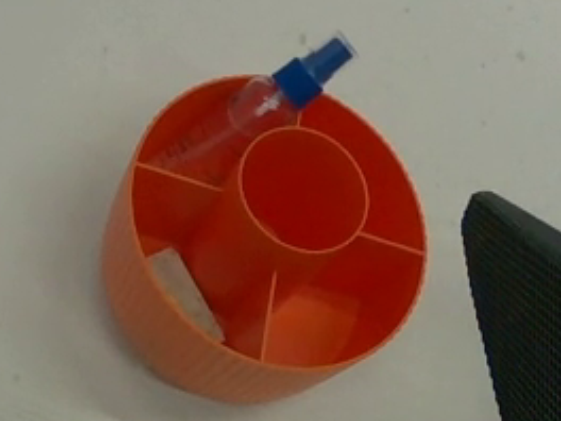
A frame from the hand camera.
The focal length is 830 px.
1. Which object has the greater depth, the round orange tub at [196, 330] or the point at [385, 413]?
The point at [385, 413]
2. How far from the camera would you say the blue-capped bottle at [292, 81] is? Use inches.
15.7in
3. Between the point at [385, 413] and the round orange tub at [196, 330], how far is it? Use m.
0.156m
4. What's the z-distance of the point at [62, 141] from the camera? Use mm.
467mm
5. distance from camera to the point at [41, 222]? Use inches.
17.5in
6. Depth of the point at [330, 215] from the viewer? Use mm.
402mm
